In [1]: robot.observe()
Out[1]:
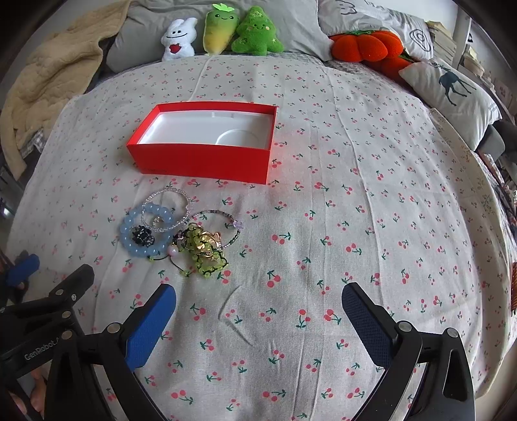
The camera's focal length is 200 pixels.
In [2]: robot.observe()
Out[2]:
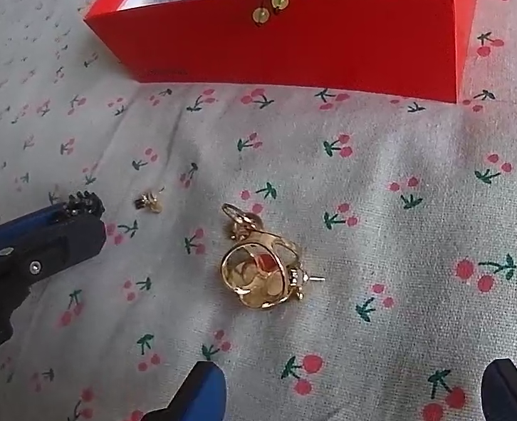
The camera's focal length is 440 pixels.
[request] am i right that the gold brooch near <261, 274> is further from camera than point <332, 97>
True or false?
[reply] False
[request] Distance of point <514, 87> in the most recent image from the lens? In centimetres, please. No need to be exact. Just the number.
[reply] 15
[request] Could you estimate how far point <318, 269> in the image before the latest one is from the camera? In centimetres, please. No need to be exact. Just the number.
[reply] 18
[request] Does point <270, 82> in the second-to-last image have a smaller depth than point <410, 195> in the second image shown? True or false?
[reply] False
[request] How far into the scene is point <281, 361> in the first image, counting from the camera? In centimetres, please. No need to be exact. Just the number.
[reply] 14
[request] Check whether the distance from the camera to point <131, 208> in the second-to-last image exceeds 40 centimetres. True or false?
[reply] False
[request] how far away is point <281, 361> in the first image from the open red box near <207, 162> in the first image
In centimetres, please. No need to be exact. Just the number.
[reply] 21
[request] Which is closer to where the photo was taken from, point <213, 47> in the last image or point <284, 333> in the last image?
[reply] point <284, 333> in the last image
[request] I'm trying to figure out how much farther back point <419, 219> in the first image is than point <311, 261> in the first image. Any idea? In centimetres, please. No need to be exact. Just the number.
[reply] 3
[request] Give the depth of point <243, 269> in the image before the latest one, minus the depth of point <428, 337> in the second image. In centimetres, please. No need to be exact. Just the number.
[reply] 6
